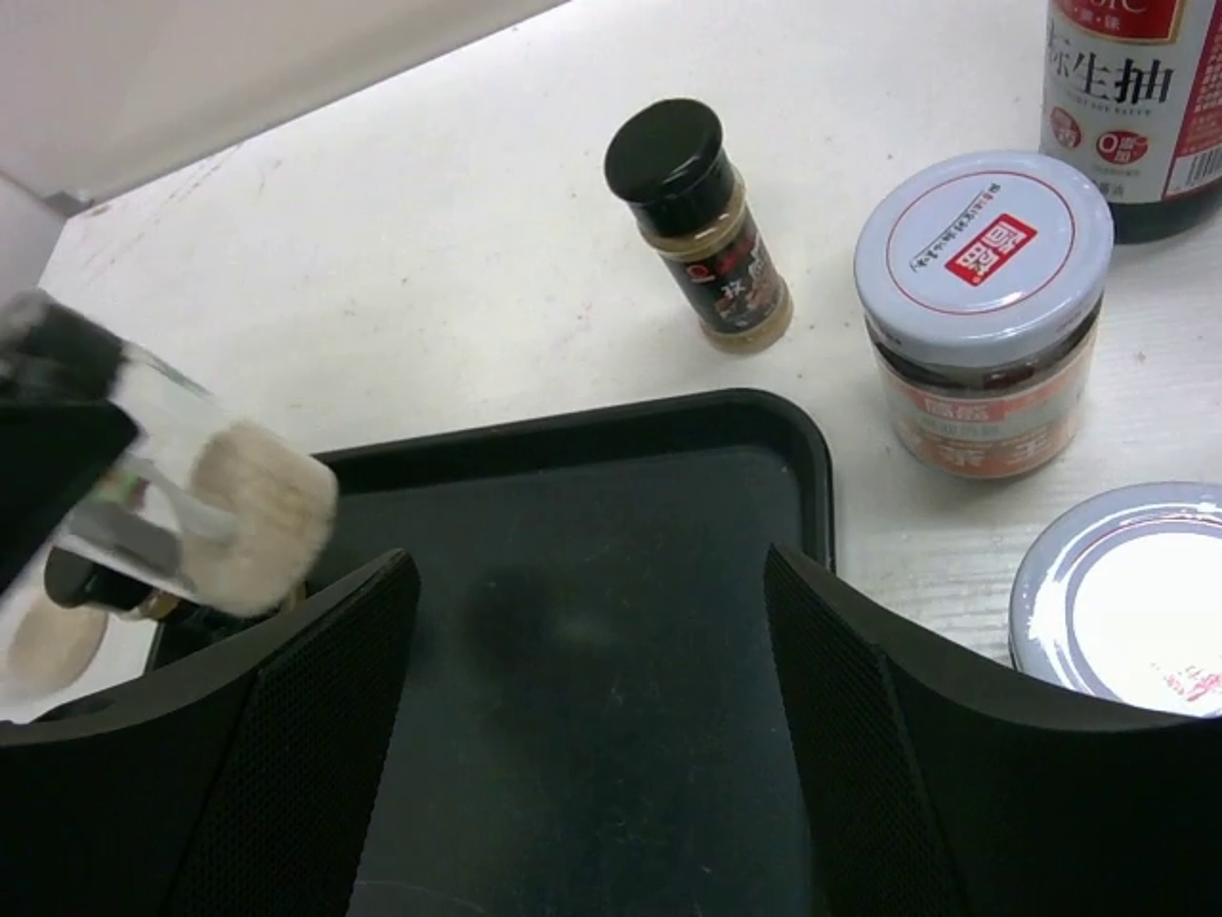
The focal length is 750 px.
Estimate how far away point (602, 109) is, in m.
0.43
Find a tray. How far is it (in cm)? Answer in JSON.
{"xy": [592, 755], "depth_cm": 28.2}
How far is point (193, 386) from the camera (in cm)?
23.3
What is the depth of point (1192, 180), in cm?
23.7
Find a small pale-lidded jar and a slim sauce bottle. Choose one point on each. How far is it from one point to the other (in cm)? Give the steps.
Small pale-lidded jar: pixel (986, 253), depth: about 19.0 cm
Slim sauce bottle: pixel (1135, 65), depth: about 20.7 cm
Gap in the image plane: about 7.6 cm
Depth gap = 20.7 - 19.0 = 1.7 cm
Distance = sqrt(gap in the image plane^2 + depth gap^2) = sqrt(7.6^2 + 1.7^2) = 7.8 cm
